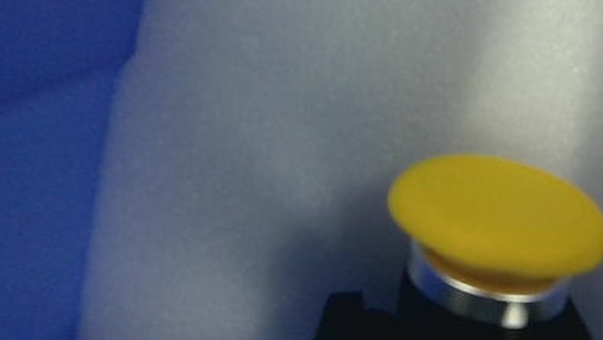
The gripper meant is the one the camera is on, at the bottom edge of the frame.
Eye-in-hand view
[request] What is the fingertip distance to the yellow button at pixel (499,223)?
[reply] approximately 0.044 m
